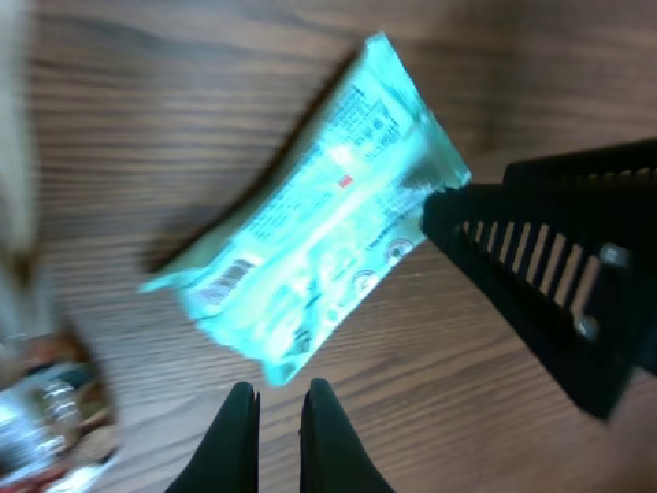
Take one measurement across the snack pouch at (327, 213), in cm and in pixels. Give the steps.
Physical size: about 12.2 cm
Opposite edges: (213, 339), (424, 107)
Size in the image = sqrt((424 - 213)^2 + (339 - 107)^2) = 314 px
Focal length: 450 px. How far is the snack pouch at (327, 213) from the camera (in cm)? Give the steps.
Distance from the camera = focal length * physical size / size in the image = 450 * 12.2 / 314 = 17.5 cm
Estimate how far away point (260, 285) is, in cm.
17.4
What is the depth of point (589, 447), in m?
0.322
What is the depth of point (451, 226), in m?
0.151
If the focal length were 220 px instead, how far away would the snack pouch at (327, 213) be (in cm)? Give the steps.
Distance from the camera = focal length * physical size / size in the image = 220 * 12.2 / 314 = 8.5 cm
